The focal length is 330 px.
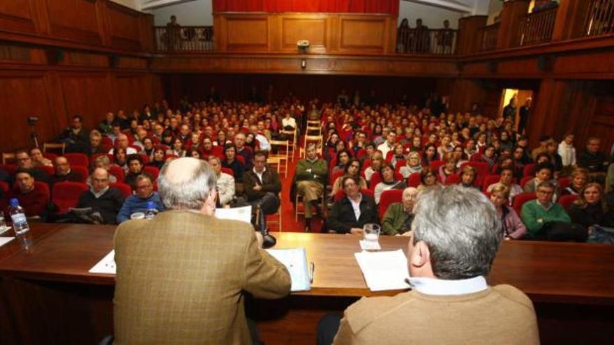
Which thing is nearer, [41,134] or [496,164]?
[496,164]

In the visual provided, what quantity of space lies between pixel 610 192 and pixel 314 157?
3.91 m

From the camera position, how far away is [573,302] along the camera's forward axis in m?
1.64

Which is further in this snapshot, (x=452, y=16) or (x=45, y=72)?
(x=452, y=16)

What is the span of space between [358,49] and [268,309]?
36.4 feet

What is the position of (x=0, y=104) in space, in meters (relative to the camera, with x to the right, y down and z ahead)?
(-5.94, -1.31, 6.34)

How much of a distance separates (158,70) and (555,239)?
12711 mm

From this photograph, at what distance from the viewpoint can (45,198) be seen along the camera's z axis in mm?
3807

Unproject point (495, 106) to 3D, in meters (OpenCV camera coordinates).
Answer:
(6.71, -2.36, 11.62)

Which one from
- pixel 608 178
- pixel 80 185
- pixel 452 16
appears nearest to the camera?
pixel 80 185

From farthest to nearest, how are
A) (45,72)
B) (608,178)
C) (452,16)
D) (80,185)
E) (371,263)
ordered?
1. (452,16)
2. (45,72)
3. (608,178)
4. (80,185)
5. (371,263)

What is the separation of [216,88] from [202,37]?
4312mm

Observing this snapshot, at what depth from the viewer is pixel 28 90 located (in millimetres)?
6984

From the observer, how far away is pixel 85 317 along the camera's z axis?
221cm

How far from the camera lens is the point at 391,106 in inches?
565

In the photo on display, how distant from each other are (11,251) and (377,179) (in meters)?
4.00

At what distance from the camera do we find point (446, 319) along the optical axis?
85 cm

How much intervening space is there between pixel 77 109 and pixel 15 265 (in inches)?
325

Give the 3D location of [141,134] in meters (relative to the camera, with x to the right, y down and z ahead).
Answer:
(-3.60, -0.82, 7.14)

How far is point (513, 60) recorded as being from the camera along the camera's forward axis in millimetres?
8312

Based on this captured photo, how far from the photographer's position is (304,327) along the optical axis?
2.00m

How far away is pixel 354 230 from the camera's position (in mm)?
2816

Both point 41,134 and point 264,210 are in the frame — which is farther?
point 41,134
